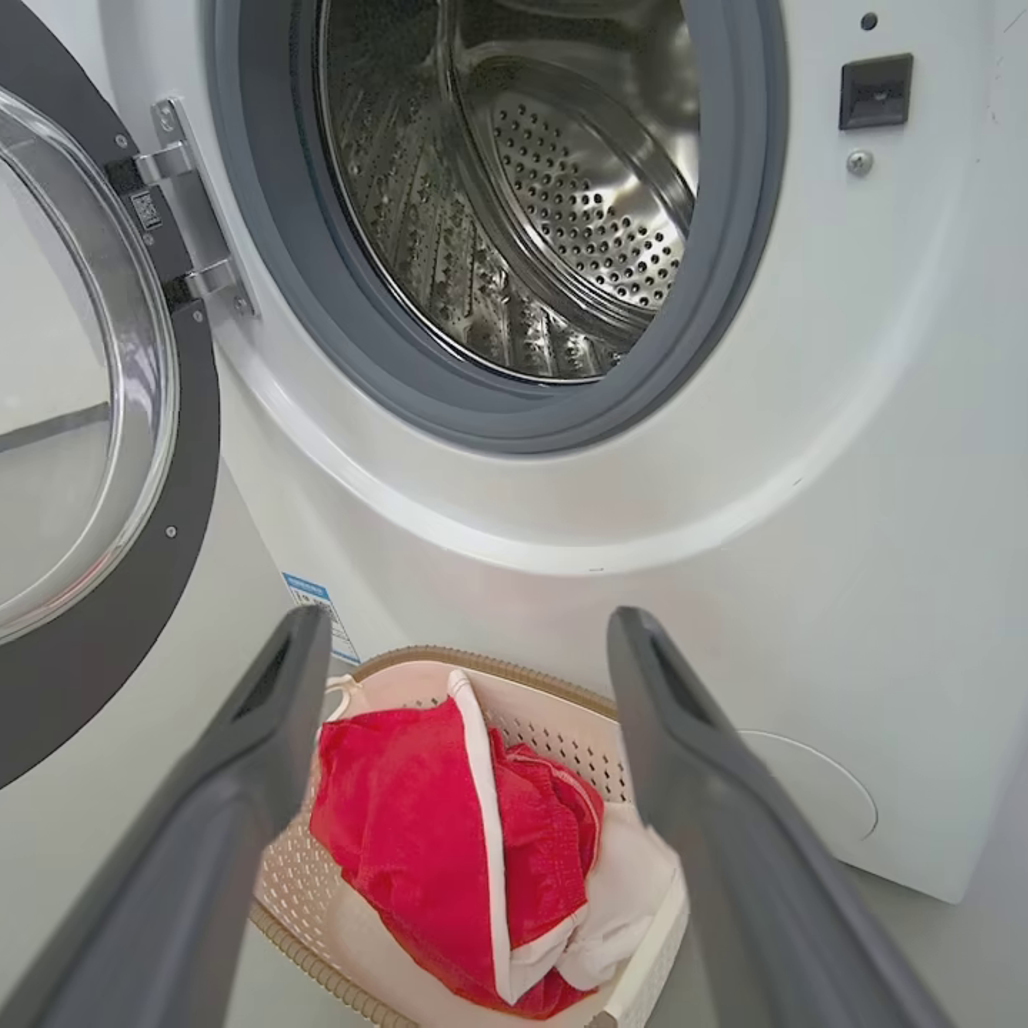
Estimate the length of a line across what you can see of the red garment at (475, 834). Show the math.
Real size ≈ 14.3 cm
Endpoints: (393, 937), (538, 756)
Size in the image = √((538 - 393)² + (937 - 756)²) = 232 px
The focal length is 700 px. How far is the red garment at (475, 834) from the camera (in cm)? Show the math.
Distance = focal length · real size / size in the image = 700 · 14.3 / 232 = 43.1 cm
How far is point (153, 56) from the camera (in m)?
0.422
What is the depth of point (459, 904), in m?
0.406
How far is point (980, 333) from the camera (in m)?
0.241
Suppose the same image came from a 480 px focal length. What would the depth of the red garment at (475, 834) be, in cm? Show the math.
Distance = focal length · real size / size in the image = 480 · 14.3 / 232 = 29.6 cm
